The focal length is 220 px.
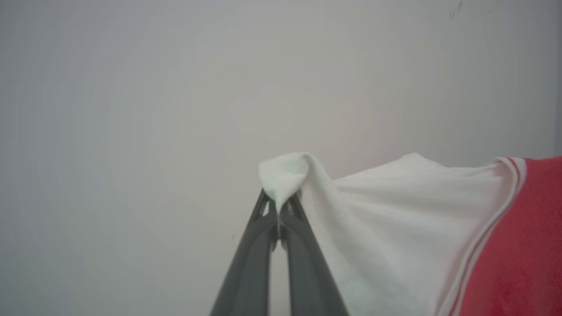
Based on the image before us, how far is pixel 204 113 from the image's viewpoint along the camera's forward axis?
1.232 ft

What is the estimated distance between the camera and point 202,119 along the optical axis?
37.6 cm

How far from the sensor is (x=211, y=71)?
1.220 ft
